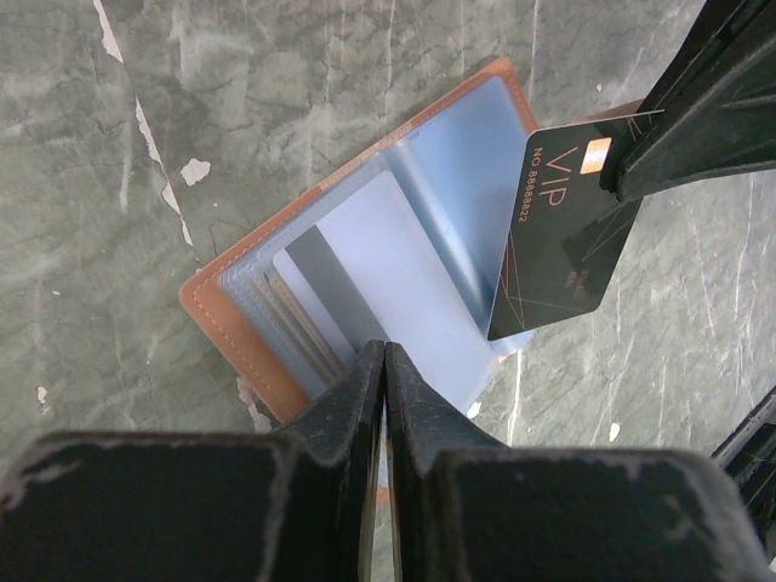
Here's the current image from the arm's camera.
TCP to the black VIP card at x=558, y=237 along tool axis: 3.6 cm
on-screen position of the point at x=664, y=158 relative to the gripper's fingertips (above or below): above
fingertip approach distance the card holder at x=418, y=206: 5.0 cm
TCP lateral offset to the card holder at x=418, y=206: 0.9 cm to the right
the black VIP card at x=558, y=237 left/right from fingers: 5.6 cm to the right
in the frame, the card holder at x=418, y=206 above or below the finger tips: above
